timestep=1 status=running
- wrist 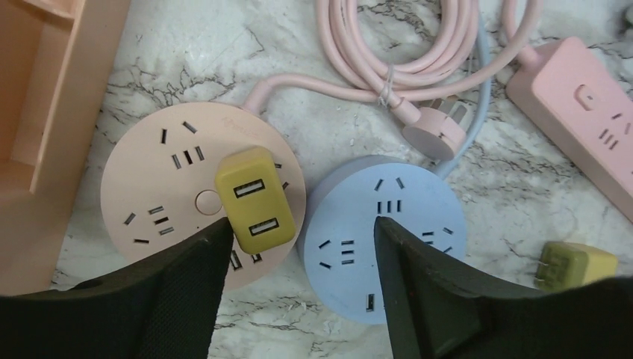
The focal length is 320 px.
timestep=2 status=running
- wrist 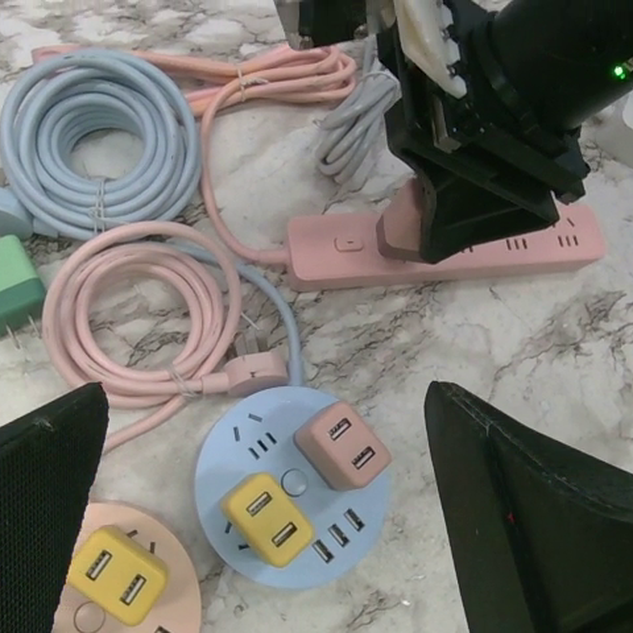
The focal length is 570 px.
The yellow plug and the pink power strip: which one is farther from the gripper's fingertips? the pink power strip
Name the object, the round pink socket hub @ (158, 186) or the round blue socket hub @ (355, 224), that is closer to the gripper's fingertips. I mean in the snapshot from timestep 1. the round blue socket hub
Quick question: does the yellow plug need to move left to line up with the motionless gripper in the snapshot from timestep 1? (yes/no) no
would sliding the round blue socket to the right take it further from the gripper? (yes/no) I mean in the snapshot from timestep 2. no
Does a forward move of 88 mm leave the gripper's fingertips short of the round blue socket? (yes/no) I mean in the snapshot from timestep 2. no
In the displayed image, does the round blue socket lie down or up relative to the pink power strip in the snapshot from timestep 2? down
